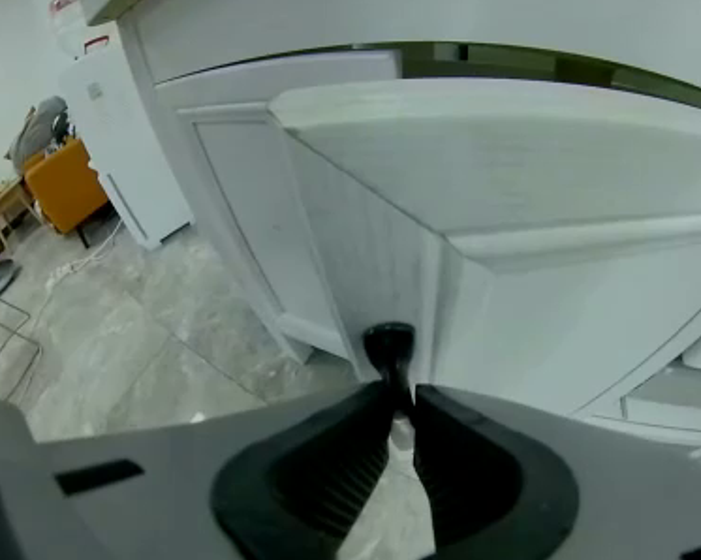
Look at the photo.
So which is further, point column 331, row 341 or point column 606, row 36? point column 331, row 341
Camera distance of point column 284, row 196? approximately 28.6 cm
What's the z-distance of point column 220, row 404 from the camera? approximately 72.0 cm
